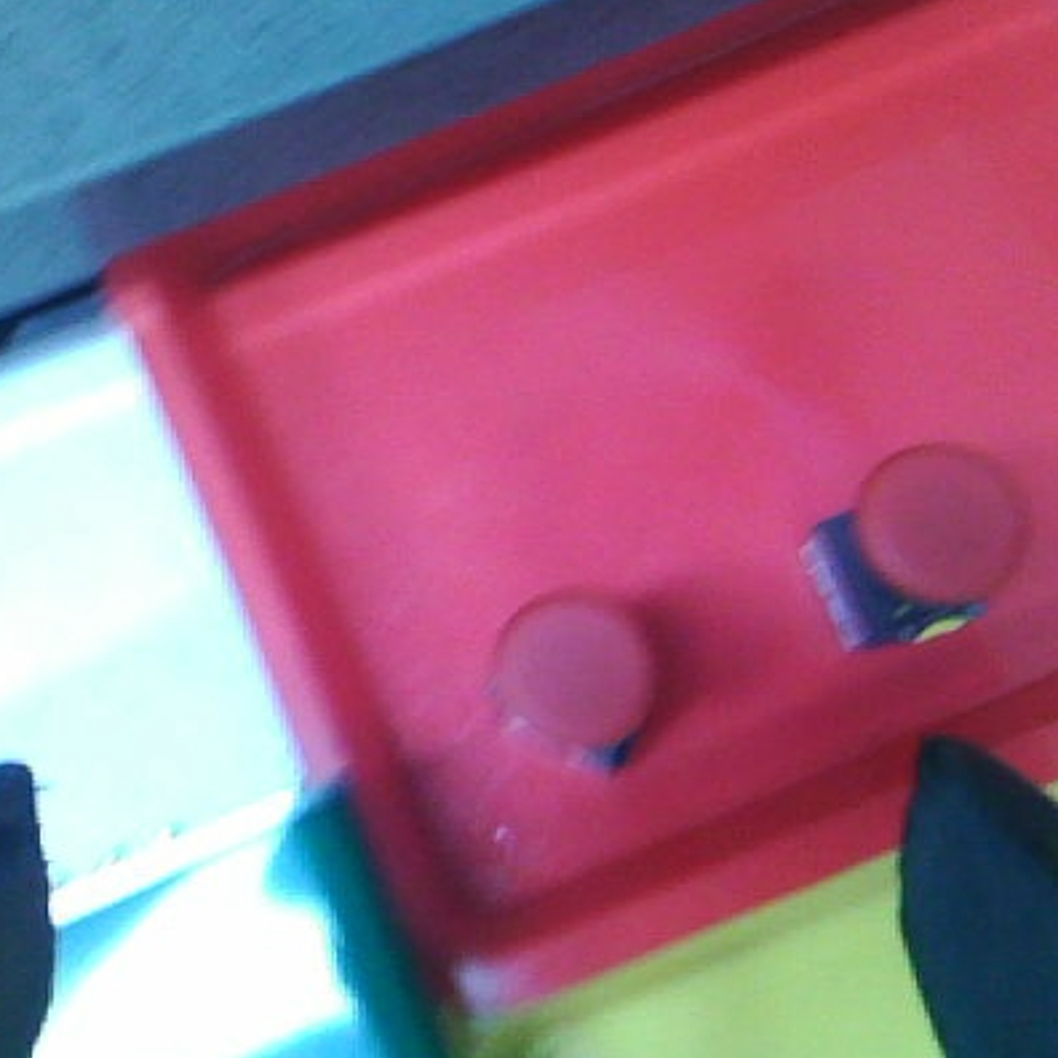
> If you faced the camera, which of your ears, right or left, would be nearer to the yellow plastic tray at [770, 1037]?
left
> If the red button at [941, 516] is the target, which direction of camera turn would worsen the aim, left or right?
left
